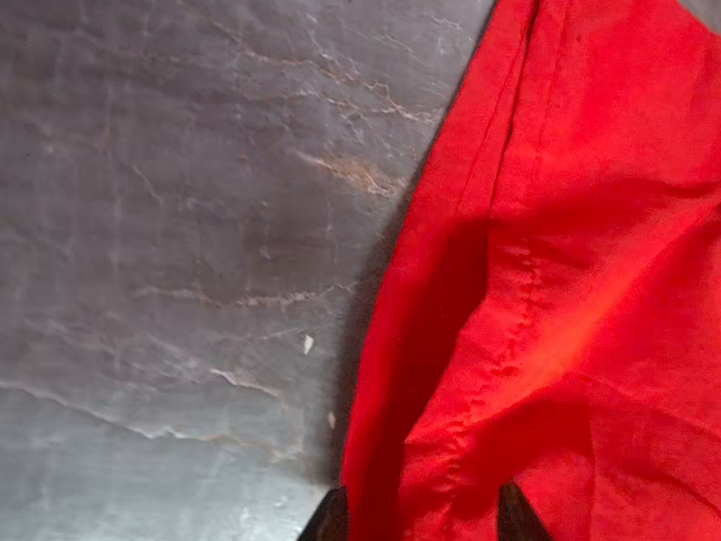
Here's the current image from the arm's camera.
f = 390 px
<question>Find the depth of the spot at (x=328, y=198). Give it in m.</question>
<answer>Somewhere near 0.157 meters.</answer>
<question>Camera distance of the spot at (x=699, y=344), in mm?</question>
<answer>Estimated at 170 millimeters.</answer>
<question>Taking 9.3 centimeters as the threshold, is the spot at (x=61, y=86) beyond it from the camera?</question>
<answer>yes</answer>
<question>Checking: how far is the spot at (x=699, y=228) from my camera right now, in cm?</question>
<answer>Looks like 19.2 centimeters.</answer>
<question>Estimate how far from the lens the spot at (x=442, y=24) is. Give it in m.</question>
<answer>Close to 0.173 meters.</answer>
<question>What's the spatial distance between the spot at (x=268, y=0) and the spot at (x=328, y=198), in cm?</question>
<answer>Looks like 7.0 centimeters.</answer>
